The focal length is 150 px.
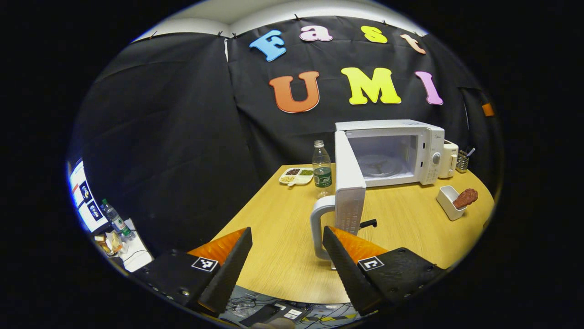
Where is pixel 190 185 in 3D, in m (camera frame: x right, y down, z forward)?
(-0.530, 0.110, 0.641)

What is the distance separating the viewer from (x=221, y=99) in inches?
28.02

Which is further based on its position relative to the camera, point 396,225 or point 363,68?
point 363,68

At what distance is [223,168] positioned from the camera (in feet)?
2.57

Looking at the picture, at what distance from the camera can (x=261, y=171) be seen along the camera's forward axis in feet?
3.19

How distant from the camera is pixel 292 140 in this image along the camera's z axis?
85.3 centimetres

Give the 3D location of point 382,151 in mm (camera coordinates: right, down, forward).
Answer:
(411, -81, 557)

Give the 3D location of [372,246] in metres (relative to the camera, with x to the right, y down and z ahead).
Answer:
(0.068, 0.075, 0.091)

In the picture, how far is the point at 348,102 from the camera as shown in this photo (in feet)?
2.34

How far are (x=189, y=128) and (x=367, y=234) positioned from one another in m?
0.89

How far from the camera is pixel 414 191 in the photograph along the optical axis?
374mm

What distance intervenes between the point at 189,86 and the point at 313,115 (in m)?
0.75

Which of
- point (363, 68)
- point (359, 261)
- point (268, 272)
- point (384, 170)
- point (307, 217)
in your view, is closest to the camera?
point (359, 261)

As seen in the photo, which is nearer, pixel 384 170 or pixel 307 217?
pixel 307 217

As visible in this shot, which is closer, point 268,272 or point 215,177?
point 268,272

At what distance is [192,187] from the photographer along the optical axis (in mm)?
648

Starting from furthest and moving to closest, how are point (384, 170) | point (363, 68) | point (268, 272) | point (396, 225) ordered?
point (363, 68)
point (384, 170)
point (396, 225)
point (268, 272)

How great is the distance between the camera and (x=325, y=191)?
1.548 feet

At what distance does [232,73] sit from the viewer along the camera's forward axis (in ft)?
2.47

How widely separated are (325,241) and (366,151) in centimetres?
56.2

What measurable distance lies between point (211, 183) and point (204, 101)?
534mm

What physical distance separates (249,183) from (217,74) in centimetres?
84.3

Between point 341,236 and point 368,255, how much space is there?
0.04 metres
